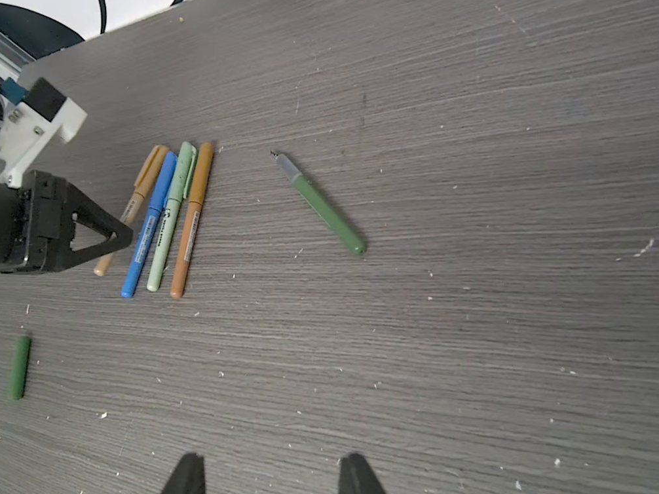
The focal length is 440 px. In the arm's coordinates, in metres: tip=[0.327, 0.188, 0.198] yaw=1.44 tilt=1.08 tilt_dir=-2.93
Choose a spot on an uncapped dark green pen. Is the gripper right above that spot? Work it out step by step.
Uncapped dark green pen: at (327, 212)
Where the gripper would land: (452, 480)
Offset right in the image ≈ -0.054 m
Offset up in the image ≈ 0.162 m
Image right, in the arm's axes = (cos(yaw), sin(yaw)) = (cos(1.44), sin(1.44)) = (0.130, 0.991)
Image up, in the arm's axes = (-sin(yaw), cos(yaw)) = (-0.991, 0.130)
Move = offset right × image right + offset up × image up = -0.054 × (0.130, 0.991) + 0.162 × (-0.991, 0.130) = (-0.168, -0.032) m
Goal = tip + move = (0.327, 0.188) + (-0.168, -0.032) = (0.159, 0.156) m
Distance to move = √((-0.168)² + (-0.032)²) = 0.171 m
Lined up (within 0.02 m)? 0.171 ≥ 0.02, so no
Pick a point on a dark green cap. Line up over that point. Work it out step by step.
Dark green cap: at (21, 368)
Where the gripper would land: (452, 480)
Offset right in the image ≈ -0.391 m
Offset up in the image ≈ 0.096 m
Image right, in the arm's axes = (cos(yaw), sin(yaw)) = (cos(1.44), sin(1.44)) = (0.130, 0.991)
Image up, in the arm's axes = (-sin(yaw), cos(yaw)) = (-0.991, 0.130)
Move = offset right × image right + offset up × image up = -0.391 × (0.130, 0.991) + 0.096 × (-0.991, 0.130) = (-0.146, -0.375) m
Goal = tip + move = (0.327, 0.188) + (-0.146, -0.375) = (0.181, -0.187) m
Distance to move = √((-0.146)² + (-0.375)²) = 0.402 m
Lined up to begin with (within 0.02 m)? 0.402 ≥ 0.02, so no
